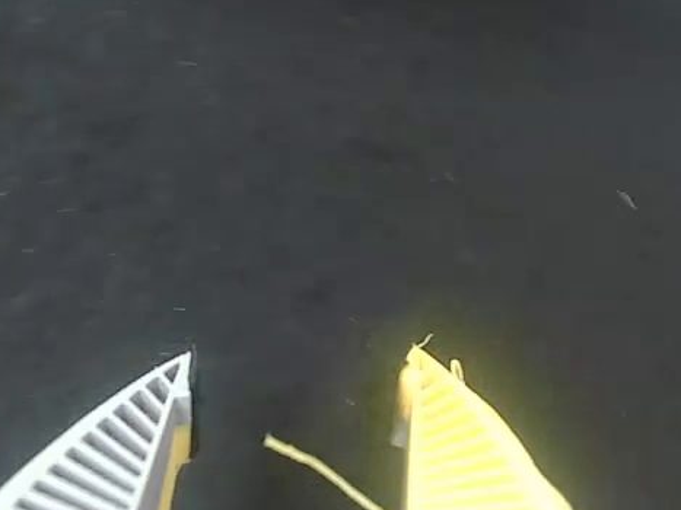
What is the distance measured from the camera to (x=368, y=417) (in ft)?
0.590

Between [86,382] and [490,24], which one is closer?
[86,382]

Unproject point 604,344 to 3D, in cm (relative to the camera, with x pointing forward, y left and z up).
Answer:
(21.4, -8.1, -2.8)

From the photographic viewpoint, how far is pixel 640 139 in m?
0.258

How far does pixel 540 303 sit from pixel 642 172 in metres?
0.074

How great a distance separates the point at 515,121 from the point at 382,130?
52 millimetres

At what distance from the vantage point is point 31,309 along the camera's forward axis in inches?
6.47

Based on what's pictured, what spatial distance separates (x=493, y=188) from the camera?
0.228 m

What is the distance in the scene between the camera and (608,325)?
218mm

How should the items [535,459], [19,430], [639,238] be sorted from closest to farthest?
[19,430], [535,459], [639,238]

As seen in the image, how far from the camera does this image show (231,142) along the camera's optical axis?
8.03 inches

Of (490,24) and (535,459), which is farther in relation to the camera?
(490,24)

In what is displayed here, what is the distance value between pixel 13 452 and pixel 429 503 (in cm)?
10.5

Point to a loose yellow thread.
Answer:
(331,477)

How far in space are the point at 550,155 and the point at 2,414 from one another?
0.193 meters

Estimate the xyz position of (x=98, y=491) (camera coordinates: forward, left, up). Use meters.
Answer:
(0.092, 0.035, -0.034)

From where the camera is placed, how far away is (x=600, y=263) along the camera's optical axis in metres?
0.228

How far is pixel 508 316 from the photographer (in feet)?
0.682
